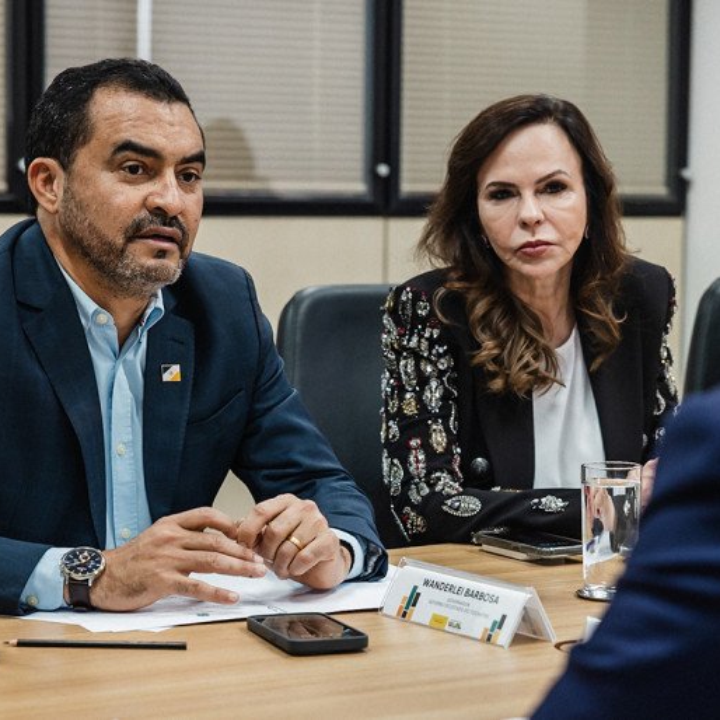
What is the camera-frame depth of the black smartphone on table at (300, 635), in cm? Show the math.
Opposite edges: (257, 636), (364, 632)
Physical size across the line of sight: about 10.6 cm
Size in the image = sqrt((364 - 257)^2 + (636 - 632)^2) = 107 px
Focal length: about 3030 px
Depth = focal length * physical size / size in the image = 3030 * 10.6 / 107 = 300.2 cm
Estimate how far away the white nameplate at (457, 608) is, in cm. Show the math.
Opposite edges: (386, 588), (554, 629)
Physical size across the line of sight: about 17.4 cm
Size in the image = sqrt((554 - 386)^2 + (629 - 588)^2) = 173 px
Depth = focal length * physical size / size in the image = 3030 * 17.4 / 173 = 304.8 cm
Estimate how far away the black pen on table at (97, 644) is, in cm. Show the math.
Opposite edges: (8, 642), (187, 645)
Physical size across the line of sight: about 17.6 cm
Size in the image = sqrt((187 - 8)^2 + (645 - 642)^2) = 179 px
Depth = focal length * physical size / size in the image = 3030 * 17.6 / 179 = 297.9 cm
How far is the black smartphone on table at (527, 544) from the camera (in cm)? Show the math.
Opposite edges: (473, 542), (582, 550)
Physical size across the line of sight: about 12.6 cm
Size in the image = sqrt((582 - 473)^2 + (550 - 542)^2) = 109 px
Depth = focal length * physical size / size in the image = 3030 * 12.6 / 109 = 350.3 cm
